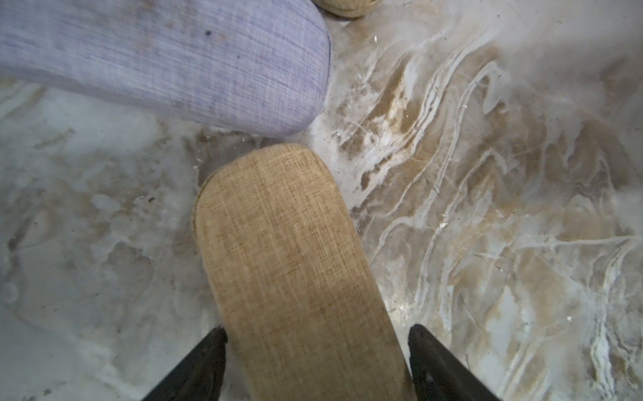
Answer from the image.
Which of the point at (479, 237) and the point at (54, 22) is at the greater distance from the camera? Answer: the point at (479, 237)
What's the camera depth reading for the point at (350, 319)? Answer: about 81 millimeters
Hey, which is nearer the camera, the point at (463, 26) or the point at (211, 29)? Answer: the point at (211, 29)
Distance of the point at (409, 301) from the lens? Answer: about 121 millimeters
